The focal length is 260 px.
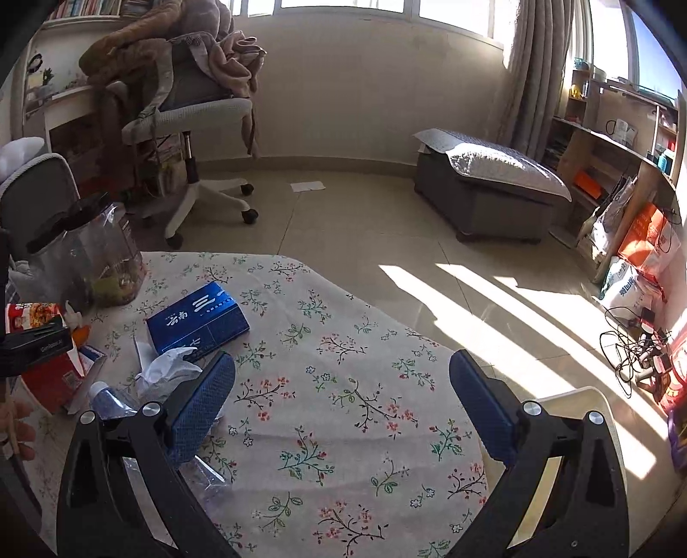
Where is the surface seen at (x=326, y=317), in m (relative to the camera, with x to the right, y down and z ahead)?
(-0.022, 0.046, 0.334)

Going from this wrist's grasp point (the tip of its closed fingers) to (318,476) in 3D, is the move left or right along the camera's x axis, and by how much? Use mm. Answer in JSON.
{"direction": "left", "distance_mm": 21}

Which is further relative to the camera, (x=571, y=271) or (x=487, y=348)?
(x=571, y=271)

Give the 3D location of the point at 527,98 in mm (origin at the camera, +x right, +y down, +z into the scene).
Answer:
(1048, -1038, 959)

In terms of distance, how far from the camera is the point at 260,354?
0.864 ft

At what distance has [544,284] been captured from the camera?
2.696ft

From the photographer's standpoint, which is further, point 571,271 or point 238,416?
point 571,271

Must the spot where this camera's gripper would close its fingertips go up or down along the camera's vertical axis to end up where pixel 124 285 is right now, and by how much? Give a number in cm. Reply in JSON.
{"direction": "up", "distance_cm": 3.0}

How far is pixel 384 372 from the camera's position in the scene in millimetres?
257

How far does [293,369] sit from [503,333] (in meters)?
0.624

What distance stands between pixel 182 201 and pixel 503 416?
1131 millimetres

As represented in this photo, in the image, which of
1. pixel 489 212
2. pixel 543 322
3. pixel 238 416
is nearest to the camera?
pixel 238 416

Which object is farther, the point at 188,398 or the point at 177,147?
the point at 177,147

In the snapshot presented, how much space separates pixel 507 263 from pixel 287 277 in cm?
90.7

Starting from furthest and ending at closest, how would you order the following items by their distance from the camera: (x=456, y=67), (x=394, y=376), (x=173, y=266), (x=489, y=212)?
(x=456, y=67)
(x=489, y=212)
(x=173, y=266)
(x=394, y=376)

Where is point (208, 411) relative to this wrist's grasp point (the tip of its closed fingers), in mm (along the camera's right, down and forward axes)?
(-50, 11, -50)

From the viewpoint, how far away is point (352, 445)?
19.3 cm

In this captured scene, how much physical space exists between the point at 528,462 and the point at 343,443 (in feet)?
0.604

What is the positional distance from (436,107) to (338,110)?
587 millimetres

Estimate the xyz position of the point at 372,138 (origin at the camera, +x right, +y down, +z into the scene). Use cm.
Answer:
(17.0, -85.0, 141.6)

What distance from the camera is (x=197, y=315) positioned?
247mm

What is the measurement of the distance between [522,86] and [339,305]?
160.8cm

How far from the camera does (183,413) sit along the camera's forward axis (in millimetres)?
64

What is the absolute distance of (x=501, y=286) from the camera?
786mm

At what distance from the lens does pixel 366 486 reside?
16.3 cm

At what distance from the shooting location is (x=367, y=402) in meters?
0.228

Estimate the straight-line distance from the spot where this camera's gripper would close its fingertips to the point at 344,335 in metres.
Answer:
0.187
